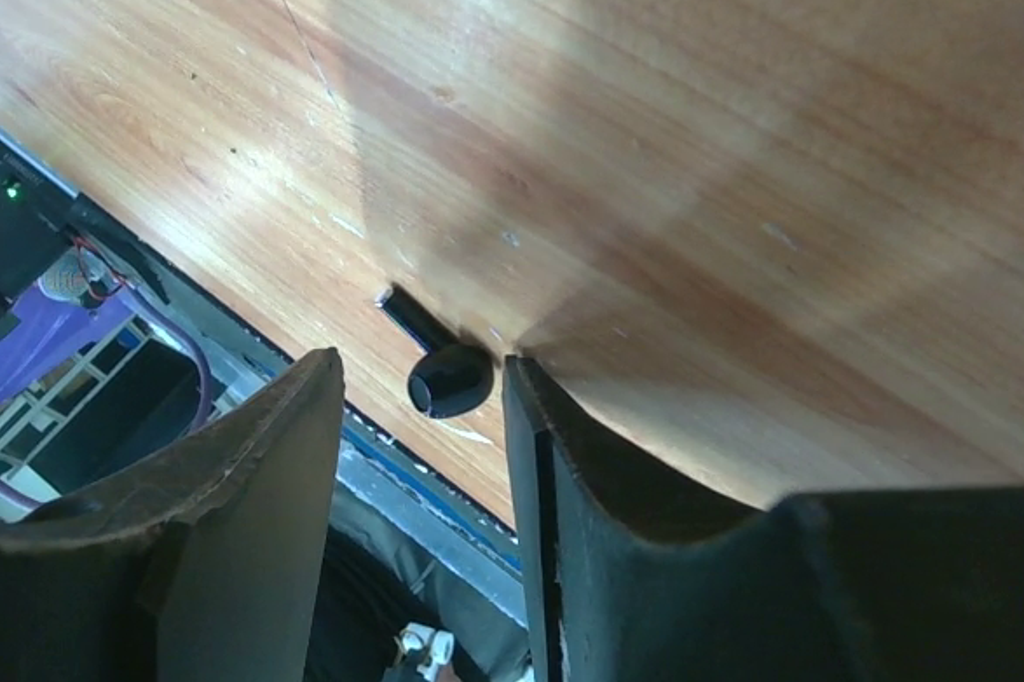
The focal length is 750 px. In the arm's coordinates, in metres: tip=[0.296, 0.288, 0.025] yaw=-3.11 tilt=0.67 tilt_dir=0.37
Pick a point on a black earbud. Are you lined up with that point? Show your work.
Black earbud: pixel (450, 379)
Going straight down, the gripper lands at: (462, 320)
Error right in the image ≈ 0.004 m
Error up in the image ≈ -0.009 m
Image right, in the arm's axes = (cos(yaw), sin(yaw)) = (cos(-3.11), sin(-3.11)) = (-1.000, -0.032)
Image up, in the arm's axes = (-sin(yaw), cos(yaw)) = (0.032, -1.000)
Move = error right × image right + error up × image up = 0.004 × (-1.000, -0.032) + (-0.009) × (0.032, -1.000) = (-0.004, 0.009) m
Goal = tip + move = (0.296, 0.288) + (-0.004, 0.009) = (0.292, 0.297) m
Length of the move = √((-0.004)² + 0.009²) = 0.010 m
Lined up (within 0.02 m)? 0.010 < 0.02, so yes
